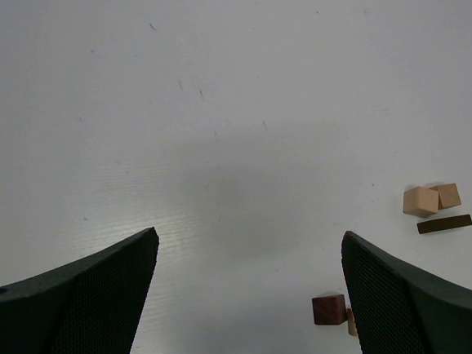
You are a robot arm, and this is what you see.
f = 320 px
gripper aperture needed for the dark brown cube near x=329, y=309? Approximately 37mm.
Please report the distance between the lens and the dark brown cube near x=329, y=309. Approximately 360mm.
